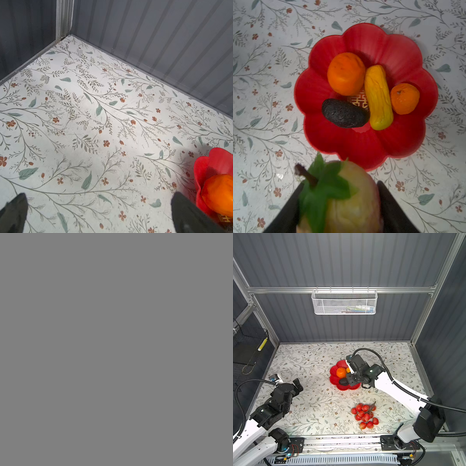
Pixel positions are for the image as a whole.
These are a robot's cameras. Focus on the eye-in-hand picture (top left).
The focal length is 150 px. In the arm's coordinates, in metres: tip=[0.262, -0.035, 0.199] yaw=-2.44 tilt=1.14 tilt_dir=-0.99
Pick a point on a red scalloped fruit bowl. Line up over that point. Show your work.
Red scalloped fruit bowl: at (223, 160)
Spot straight below the gripper: (67, 224)
Error right in the picture ≈ 0.355 m
Error up in the picture ≈ 0.119 m
Picture right, in the arm's axes = (cos(yaw), sin(yaw)) = (cos(-2.44), sin(-2.44)) = (-0.764, -0.645)
Picture up, in the arm's axes = (-sin(yaw), cos(yaw)) = (0.645, -0.764)
Move = error right × picture right + error up × picture up = 0.355 × (-0.764, -0.645) + 0.119 × (0.645, -0.764) = (-0.194, -0.320) m
Target = tip + move = (0.262, -0.035) + (-0.194, -0.320) = (0.068, -0.355) m
Length of the move = √((-0.194)² + (-0.320)²) = 0.374 m
Lined up before the move (within 0.02 m)? 0.374 ≥ 0.02, so no
